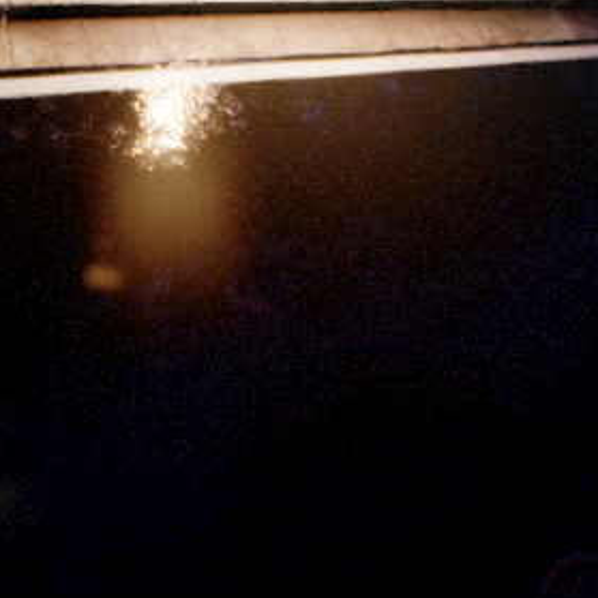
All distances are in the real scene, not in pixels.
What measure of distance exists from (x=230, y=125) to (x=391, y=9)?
2.13 meters

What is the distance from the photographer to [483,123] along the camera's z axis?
6149 millimetres

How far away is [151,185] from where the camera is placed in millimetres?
4418

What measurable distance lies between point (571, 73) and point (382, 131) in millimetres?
2552

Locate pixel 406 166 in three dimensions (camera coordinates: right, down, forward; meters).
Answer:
(0.82, -1.08, 5.58)

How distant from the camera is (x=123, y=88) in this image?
4482mm

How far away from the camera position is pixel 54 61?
425 centimetres

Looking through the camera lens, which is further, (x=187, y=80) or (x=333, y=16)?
(x=333, y=16)

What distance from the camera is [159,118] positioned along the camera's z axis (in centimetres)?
457

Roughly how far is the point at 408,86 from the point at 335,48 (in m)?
0.72

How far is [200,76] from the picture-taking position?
483cm

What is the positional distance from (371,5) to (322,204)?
6.49ft

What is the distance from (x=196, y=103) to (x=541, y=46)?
153 inches

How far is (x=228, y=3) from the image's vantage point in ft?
16.0

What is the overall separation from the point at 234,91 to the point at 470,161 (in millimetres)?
2140

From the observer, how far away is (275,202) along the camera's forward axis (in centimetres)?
488

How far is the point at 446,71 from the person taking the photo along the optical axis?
6124mm

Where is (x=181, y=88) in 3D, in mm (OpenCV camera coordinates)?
(-841, -1510, 4716)

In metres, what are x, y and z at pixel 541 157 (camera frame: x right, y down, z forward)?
(2.07, -1.29, 6.37)
